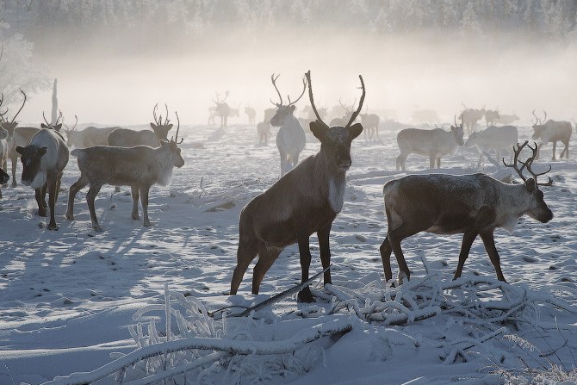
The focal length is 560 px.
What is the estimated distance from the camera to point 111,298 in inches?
255

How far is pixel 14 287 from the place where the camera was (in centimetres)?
716

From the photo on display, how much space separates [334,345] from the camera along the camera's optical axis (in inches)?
141

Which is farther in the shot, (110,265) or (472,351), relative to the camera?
(110,265)

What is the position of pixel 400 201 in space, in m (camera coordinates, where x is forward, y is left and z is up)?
(6.33, -1.27, -0.10)

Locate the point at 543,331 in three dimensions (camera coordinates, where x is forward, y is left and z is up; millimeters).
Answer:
(4208, -1966, -1069)

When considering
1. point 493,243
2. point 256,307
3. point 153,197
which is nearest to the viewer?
point 256,307

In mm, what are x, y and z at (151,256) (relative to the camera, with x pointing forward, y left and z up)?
(9087, 2174, -1011)

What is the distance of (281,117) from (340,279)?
9952 millimetres

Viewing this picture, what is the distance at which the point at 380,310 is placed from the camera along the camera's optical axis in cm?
412

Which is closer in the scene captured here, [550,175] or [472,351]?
[472,351]

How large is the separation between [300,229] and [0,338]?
101 inches

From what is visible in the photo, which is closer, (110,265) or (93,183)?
(110,265)

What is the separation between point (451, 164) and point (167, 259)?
52.3 ft

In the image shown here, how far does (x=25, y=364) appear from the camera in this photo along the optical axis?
153 inches

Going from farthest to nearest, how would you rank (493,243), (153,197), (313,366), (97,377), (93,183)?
(153,197)
(93,183)
(493,243)
(313,366)
(97,377)

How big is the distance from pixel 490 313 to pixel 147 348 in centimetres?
270

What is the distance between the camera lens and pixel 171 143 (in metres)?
12.7

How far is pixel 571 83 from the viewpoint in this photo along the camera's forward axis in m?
69.9

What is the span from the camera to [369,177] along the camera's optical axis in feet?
58.8

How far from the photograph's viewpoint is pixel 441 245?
9.05m

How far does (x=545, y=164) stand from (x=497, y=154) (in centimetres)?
385

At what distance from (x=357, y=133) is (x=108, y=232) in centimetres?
720
